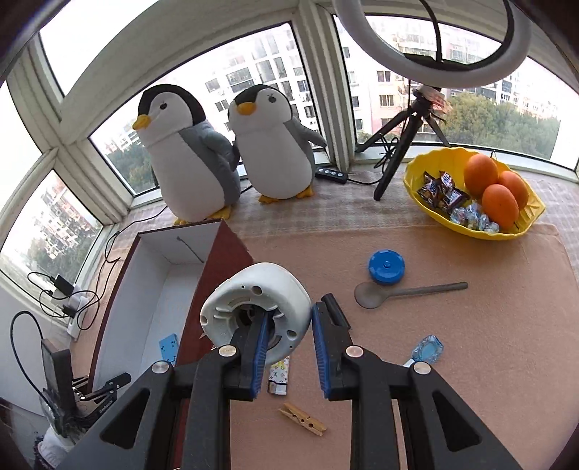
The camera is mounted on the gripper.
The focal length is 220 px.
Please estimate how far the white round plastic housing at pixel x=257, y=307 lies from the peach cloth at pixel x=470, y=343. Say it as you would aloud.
two hundred seventy-one millimetres
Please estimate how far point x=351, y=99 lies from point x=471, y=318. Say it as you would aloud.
four hundred seven millimetres
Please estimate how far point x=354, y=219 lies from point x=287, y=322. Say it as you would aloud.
two hundred eighty-three millimetres
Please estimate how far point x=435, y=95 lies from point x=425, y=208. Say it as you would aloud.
one hundred seventy-three millimetres
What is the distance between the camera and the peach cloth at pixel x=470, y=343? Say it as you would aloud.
one hundred ninety-three millimetres
